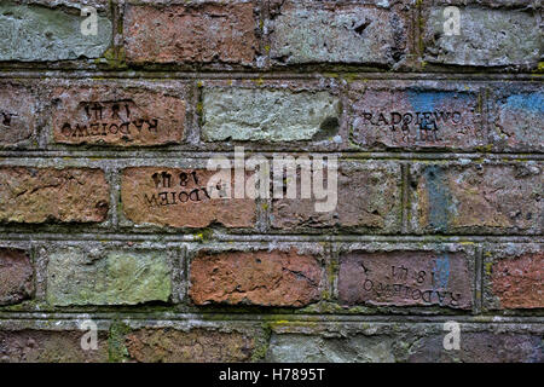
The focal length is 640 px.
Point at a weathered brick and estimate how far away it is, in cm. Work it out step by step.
Pixel: (267, 115)
Opposite edges: (203, 115), (340, 113)
Span in pixels = √((340 − 203)² + (115 − 113)²) = 137 px
True span ≈ 13.5 cm
Distance = focal length × true span ÷ span in pixels = 640 × 13.5 ÷ 137 = 63.1 cm
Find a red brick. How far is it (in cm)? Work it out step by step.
Pixel: (117, 115)
Opposite edges: (53, 114), (184, 116)
Span in pixels = √((184 − 53)² + (116 − 114)²) = 131 px
True span ≈ 13.0 cm
Distance = focal length × true span ÷ span in pixels = 640 × 13.0 ÷ 131 = 63.5 cm
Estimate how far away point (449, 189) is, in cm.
63.8
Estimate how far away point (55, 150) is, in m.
0.637
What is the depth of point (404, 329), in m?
0.644
